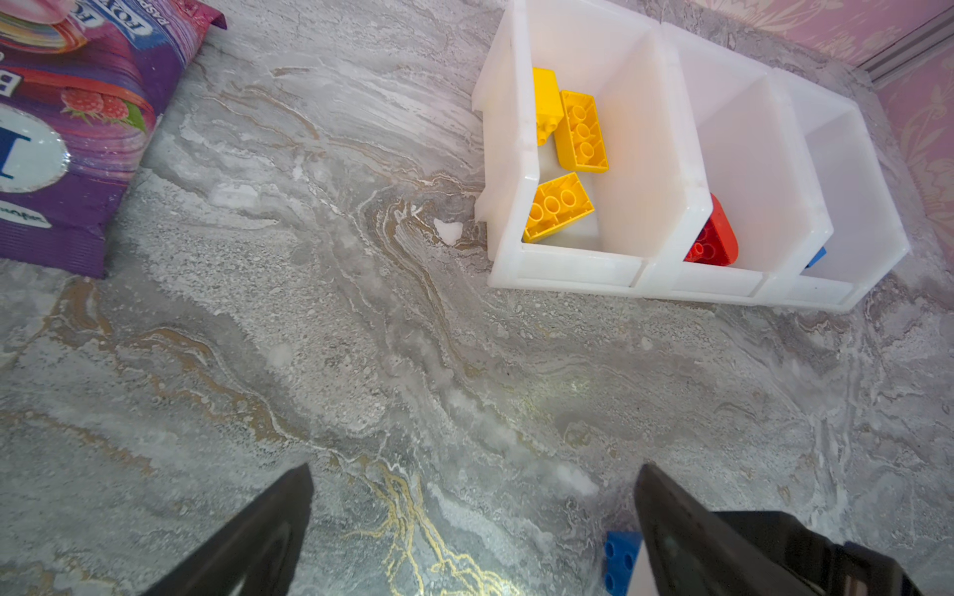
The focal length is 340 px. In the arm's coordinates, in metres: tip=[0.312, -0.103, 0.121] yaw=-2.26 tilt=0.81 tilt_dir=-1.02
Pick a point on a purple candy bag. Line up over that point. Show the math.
Purple candy bag: at (94, 58)
Where the gripper would land: (408, 441)
Gap right in the picture ≈ -0.168 m
Gap up in the picture ≈ 0.174 m
Picture right, in the arm's axes = (cos(yaw), sin(yaw)) = (cos(-2.26), sin(-2.26)) = (-0.636, -0.772)
Picture up, in the arm's axes = (-sin(yaw), cos(yaw)) = (0.772, -0.636)
Move = gap right × picture right + gap up × picture up = -0.168 × (-0.636, -0.772) + 0.174 × (0.772, -0.636) = (0.241, 0.019) m
Goal = tip + move = (0.312, -0.103) + (0.241, 0.019) = (0.553, -0.084) m
Length of the move = √(0.241² + 0.019²) = 0.242 m
Lined up before moving (within 0.02 m)? 0.242 ≥ 0.02, so no
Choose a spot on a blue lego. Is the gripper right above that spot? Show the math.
Blue lego: at (624, 543)
Where the gripper would land: (408, 441)
Gap right in the picture ≈ 0.130 m
Gap up in the picture ≈ -0.056 m
Picture right, in the arm's axes = (cos(yaw), sin(yaw)) = (cos(-2.26), sin(-2.26)) = (-0.636, -0.772)
Picture up, in the arm's axes = (-sin(yaw), cos(yaw)) = (0.772, -0.636)
Move = gap right × picture right + gap up × picture up = 0.130 × (-0.636, -0.772) + (-0.056) × (0.772, -0.636) = (-0.126, -0.065) m
Goal = tip + move = (0.312, -0.103) + (-0.126, -0.065) = (0.186, -0.168) m
Length of the move = √((-0.126)² + (-0.065)²) = 0.142 m
Lined up (within 0.02 m)? 0.142 ≥ 0.02, so no
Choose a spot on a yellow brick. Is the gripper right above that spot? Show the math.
Yellow brick: at (581, 150)
Where the gripper would land: (408, 441)
Gap right in the picture ≈ 0.121 m
Gap up in the picture ≈ 0.197 m
Picture right, in the arm's axes = (cos(yaw), sin(yaw)) = (cos(-2.26), sin(-2.26)) = (-0.636, -0.772)
Picture up, in the arm's axes = (-sin(yaw), cos(yaw)) = (0.772, -0.636)
Move = gap right × picture right + gap up × picture up = 0.121 × (-0.636, -0.772) + 0.197 × (0.772, -0.636) = (0.075, -0.219) m
Goal = tip + move = (0.312, -0.103) + (0.075, -0.219) = (0.387, -0.322) m
Length of the move = √(0.075² + (-0.219)²) = 0.231 m
Lined up (within 0.02 m)? 0.231 ≥ 0.02, so no
